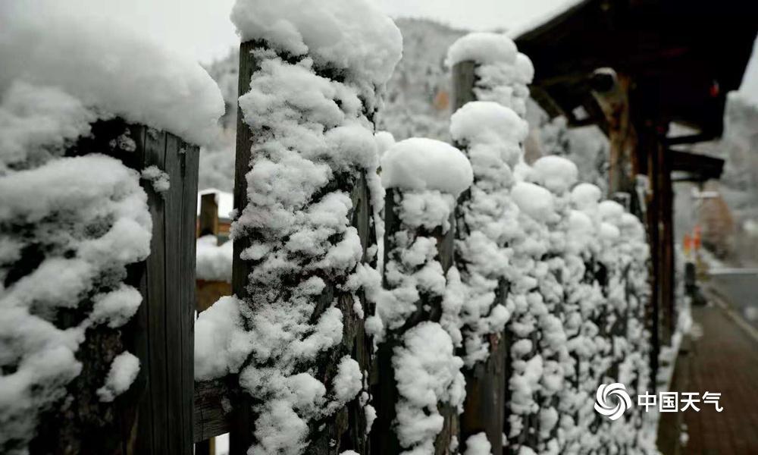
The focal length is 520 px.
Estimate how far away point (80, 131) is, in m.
0.605
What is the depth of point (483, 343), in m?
1.097
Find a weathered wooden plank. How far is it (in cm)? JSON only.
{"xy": [211, 410], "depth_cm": 73.6}
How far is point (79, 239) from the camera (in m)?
0.606
